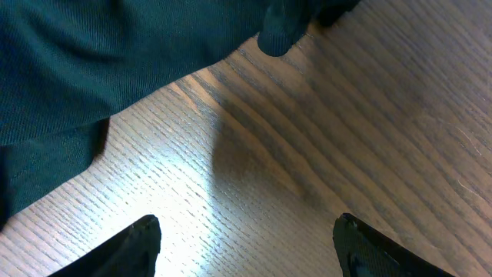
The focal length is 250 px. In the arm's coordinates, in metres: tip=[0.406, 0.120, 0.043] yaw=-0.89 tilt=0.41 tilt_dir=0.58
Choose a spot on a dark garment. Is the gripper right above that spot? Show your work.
Dark garment: at (93, 52)
Spot straight below the gripper: (242, 191)
Offset right in the picture ≈ -0.074 m
Offset up in the picture ≈ 0.074 m
Picture right, in the arm's axes = (cos(yaw), sin(yaw)) = (cos(-0.89), sin(-0.89)) = (0.629, -0.777)
Picture up, in the arm's axes = (-sin(yaw), cos(yaw)) = (0.777, 0.629)
Move = offset right × picture right + offset up × picture up = -0.074 × (0.629, -0.777) + 0.074 × (0.777, 0.629) = (0.011, 0.104) m
New position = tip + move = (0.406, 0.120) + (0.011, 0.104) = (0.417, 0.224) m
Length of the move = √(0.011² + 0.104²) = 0.105 m
Lined up (within 0.02 m)? 0.105 ≥ 0.02, so no
